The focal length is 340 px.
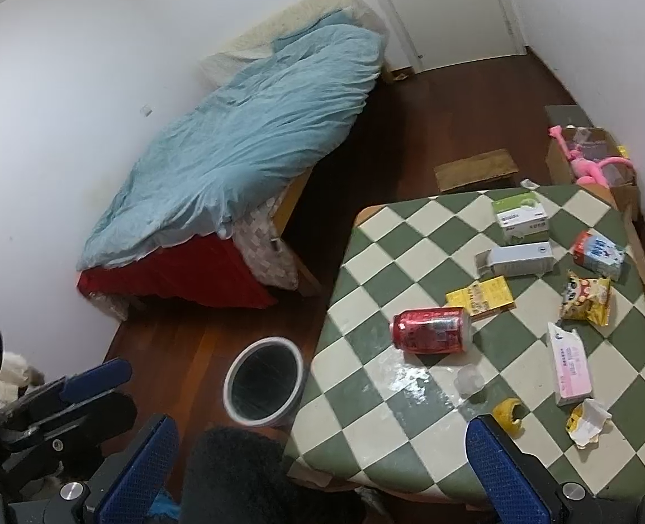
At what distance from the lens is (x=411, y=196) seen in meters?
1.394

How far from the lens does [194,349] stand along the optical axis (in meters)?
1.434

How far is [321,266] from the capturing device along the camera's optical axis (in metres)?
1.363

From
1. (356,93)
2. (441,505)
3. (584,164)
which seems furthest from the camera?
(356,93)

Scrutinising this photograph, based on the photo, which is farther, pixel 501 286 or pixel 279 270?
pixel 279 270

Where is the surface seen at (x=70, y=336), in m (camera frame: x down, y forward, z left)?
(0.371, 1.613, 1.499)

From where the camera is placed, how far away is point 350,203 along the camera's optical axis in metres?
1.556

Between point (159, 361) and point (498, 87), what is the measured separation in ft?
8.016

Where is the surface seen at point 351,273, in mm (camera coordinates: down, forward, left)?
(22, 659, -55)

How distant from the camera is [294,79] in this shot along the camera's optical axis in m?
1.566

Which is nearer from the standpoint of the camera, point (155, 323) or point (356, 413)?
point (356, 413)

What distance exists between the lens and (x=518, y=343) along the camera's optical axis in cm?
41.4

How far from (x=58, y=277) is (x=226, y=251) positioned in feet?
4.410

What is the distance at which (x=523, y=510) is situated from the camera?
0.225 feet

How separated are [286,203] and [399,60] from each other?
195.2cm

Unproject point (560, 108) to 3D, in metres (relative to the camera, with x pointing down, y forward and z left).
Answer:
(-0.748, 1.177, -1.053)

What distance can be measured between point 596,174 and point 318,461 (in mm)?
1018

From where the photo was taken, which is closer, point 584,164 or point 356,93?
point 584,164

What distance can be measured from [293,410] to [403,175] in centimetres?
116.3

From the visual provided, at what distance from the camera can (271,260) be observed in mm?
1037

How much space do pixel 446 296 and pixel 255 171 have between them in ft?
2.065

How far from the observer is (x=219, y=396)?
1.190 meters

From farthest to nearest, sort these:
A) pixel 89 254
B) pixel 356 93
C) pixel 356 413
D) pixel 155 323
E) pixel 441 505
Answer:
pixel 155 323 → pixel 89 254 → pixel 356 93 → pixel 441 505 → pixel 356 413
